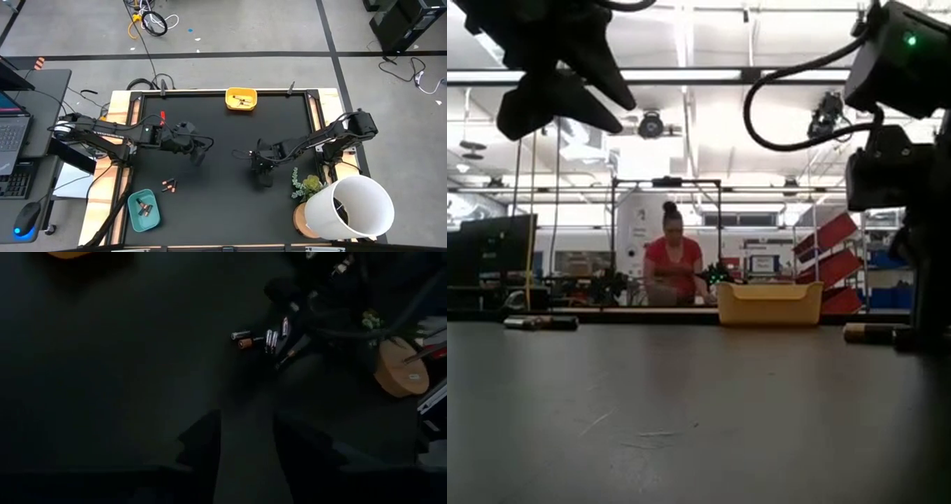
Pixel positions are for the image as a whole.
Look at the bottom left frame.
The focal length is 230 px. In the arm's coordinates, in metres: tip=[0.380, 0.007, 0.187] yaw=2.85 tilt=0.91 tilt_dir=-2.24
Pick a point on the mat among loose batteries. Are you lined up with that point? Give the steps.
Mat among loose batteries: pixel (253, 359)
Where the gripper would land if lowered vertically: (164, 464)
Offset right in the picture ≈ 0.119 m
Offset up in the picture ≈ 0.164 m
Picture right, in the arm's axes = (cos(yaw), sin(yaw)) = (cos(2.85), sin(2.85)) = (-0.958, 0.287)
Picture up, in the arm's axes = (-sin(yaw), cos(yaw)) = (-0.287, -0.958)
Move = offset right × picture right + offset up × picture up = 0.119 × (-0.958, 0.287) + 0.164 × (-0.287, -0.958) = (-0.161, -0.123) m
Goal = tip + move = (0.380, 0.007) + (-0.161, -0.123) = (0.219, -0.116) m
Length of the move = √((-0.161)² + (-0.123)²) = 0.203 m
Lined up (within 0.02 m)? 0.203 ≥ 0.02, so no
